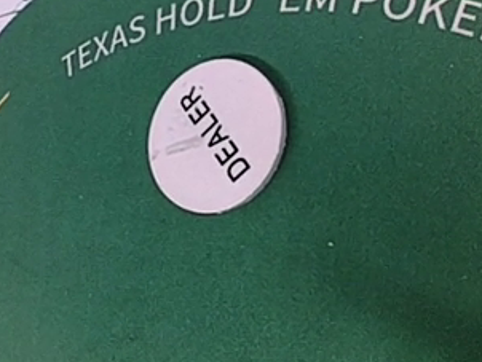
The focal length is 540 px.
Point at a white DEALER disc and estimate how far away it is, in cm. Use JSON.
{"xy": [216, 145], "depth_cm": 15.9}
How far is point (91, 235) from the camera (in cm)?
18.3
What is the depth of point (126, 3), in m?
0.191
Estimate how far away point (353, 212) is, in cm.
14.1
